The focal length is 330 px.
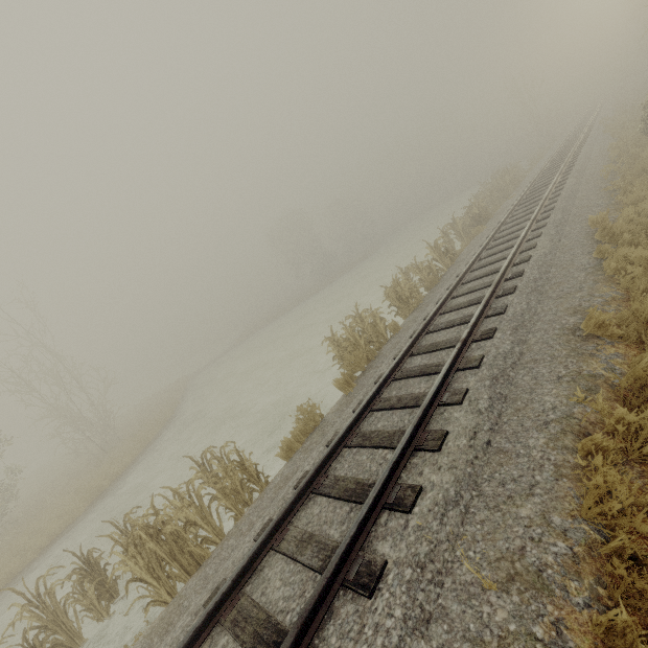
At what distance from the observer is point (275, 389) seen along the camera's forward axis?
52.2 feet

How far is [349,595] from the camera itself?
355cm

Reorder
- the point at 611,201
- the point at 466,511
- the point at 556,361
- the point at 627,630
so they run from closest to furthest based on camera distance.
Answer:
the point at 627,630 < the point at 466,511 < the point at 556,361 < the point at 611,201

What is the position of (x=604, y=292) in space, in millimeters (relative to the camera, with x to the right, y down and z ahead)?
(5358, -606, 6429)

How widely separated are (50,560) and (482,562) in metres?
16.0

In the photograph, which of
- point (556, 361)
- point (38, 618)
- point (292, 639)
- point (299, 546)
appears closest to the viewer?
point (292, 639)

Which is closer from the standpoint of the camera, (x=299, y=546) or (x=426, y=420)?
(x=299, y=546)

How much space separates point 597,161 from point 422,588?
20348mm

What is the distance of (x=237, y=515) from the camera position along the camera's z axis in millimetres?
7363

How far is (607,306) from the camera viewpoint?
6.01 m

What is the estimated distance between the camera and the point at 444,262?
14.6 meters

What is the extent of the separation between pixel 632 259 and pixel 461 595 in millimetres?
6930

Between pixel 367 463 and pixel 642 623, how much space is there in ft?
10.8

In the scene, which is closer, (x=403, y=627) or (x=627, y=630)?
(x=627, y=630)

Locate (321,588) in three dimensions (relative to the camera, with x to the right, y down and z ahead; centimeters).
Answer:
(-3, 281, 353)

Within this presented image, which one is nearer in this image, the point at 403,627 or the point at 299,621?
the point at 403,627

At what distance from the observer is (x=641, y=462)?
3.61 metres

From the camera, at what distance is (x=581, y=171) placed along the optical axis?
51.4 ft
